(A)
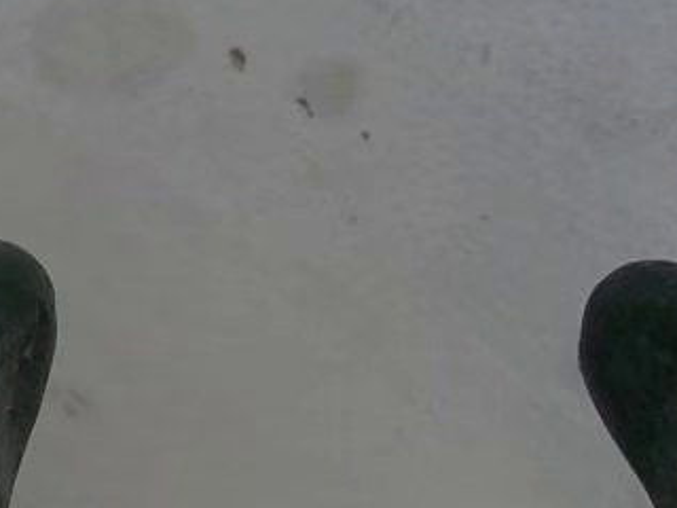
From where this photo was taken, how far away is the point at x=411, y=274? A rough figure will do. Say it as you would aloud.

three hundred thirty millimetres

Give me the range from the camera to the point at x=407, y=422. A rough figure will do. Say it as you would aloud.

three hundred forty-six millimetres

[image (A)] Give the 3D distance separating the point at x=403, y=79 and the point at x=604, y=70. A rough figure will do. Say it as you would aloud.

sixty-eight millimetres

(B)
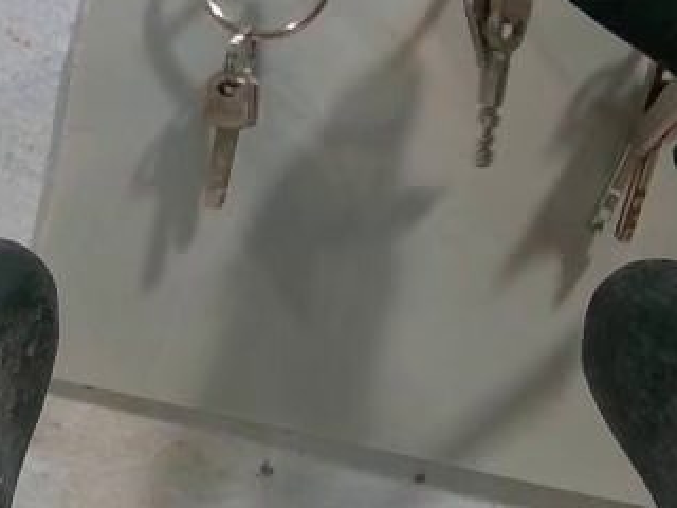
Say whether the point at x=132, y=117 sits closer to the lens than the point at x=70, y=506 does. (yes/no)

yes

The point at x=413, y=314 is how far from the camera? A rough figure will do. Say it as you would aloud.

two hundred eighty-seven millimetres

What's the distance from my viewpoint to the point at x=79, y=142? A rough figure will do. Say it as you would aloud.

two hundred fifty-nine millimetres

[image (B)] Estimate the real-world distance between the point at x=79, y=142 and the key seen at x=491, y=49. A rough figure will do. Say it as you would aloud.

one hundred twenty-eight millimetres

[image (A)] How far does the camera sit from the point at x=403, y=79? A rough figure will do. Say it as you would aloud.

three hundred thirteen millimetres

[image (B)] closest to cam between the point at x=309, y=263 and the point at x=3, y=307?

the point at x=3, y=307

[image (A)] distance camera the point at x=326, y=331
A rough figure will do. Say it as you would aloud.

three hundred forty-seven millimetres

